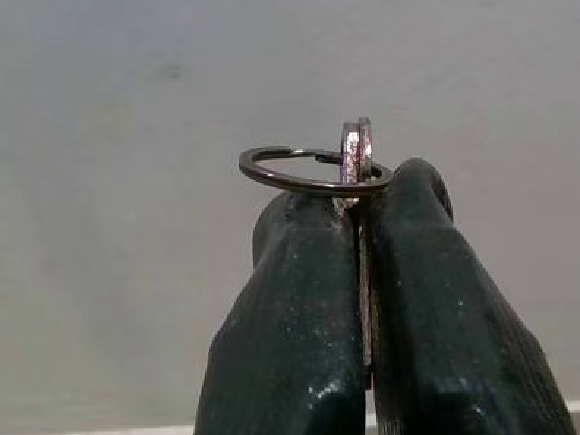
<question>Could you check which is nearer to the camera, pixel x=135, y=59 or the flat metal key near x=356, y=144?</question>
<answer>Closer: the flat metal key near x=356, y=144</answer>
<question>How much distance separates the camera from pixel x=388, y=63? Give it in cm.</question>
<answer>That's 52.3 centimetres.</answer>
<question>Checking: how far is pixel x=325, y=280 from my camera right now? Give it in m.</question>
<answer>Somewhere near 0.067 metres.</answer>
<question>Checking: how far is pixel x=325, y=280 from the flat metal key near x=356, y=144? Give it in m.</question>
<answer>Just about 0.040 metres.</answer>
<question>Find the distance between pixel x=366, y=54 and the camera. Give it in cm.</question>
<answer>Approximately 51.9 centimetres.</answer>
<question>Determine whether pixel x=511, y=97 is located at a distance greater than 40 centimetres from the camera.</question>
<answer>yep</answer>
